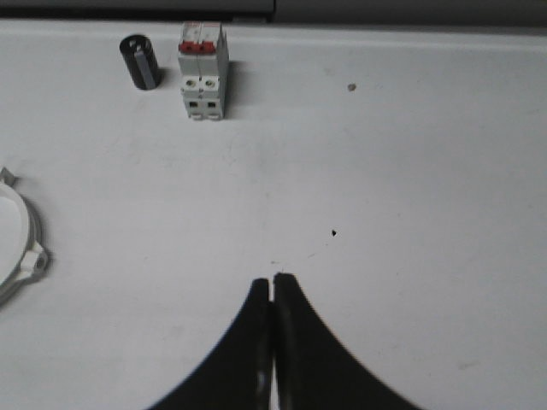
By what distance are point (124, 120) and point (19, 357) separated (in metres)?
0.227

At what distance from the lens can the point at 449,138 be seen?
16.24 inches

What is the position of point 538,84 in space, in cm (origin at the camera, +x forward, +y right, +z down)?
(44.6, 28.1, -11.6)

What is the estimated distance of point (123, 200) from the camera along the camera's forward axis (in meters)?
0.378

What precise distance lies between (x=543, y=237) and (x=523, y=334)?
90mm

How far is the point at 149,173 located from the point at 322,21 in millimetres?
274

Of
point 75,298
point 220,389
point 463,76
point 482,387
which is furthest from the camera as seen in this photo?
point 463,76

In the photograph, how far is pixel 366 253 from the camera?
0.354m

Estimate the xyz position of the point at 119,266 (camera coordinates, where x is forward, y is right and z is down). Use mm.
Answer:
(348, -125, 59)

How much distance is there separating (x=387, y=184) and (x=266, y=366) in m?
0.332

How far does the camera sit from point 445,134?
415 mm

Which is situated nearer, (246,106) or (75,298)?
(75,298)

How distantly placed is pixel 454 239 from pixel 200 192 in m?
0.225

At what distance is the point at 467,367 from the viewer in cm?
31.1

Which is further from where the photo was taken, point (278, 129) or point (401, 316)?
point (278, 129)

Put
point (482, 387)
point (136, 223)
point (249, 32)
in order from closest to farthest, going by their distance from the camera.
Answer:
1. point (482, 387)
2. point (136, 223)
3. point (249, 32)

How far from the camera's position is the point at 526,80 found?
449 millimetres

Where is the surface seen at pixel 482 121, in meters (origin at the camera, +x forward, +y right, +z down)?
(0.422, 0.211, -0.073)

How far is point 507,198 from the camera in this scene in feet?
1.247

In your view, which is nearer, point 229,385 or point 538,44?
point 229,385

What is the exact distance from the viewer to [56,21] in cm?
48.8

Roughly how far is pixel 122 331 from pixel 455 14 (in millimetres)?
476

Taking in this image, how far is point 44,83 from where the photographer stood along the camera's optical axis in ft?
1.461
